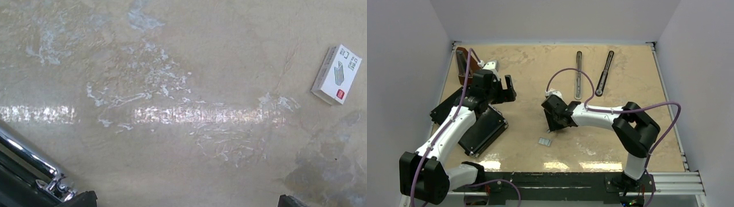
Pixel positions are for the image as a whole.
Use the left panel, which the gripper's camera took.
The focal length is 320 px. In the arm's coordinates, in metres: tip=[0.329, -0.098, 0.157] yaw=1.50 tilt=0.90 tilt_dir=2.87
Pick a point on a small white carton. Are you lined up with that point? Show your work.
Small white carton: pixel (338, 72)
Where the gripper would land if it went straight down: (155, 179)
Gap right in the image: about 0.179 m
Gap up in the image: about 0.104 m
Image right, in the arm's axes = (cos(yaw), sin(yaw)) = (cos(1.50), sin(1.50)) = (0.071, 0.997)
Image up, in the arm's axes = (-sin(yaw), cos(yaw)) = (-0.997, 0.071)
Move = gap right * image right + gap up * image up = 0.179 * (0.071, 0.997) + 0.104 * (-0.997, 0.071) = (-0.091, 0.186) m
Target = tip + move = (0.329, -0.098) + (-0.091, 0.186) = (0.238, 0.088) m
Length of the move = sqrt((-0.091)^2 + 0.186^2) = 0.207 m
Lined up (within 0.02 m)? 0.207 >= 0.02, so no
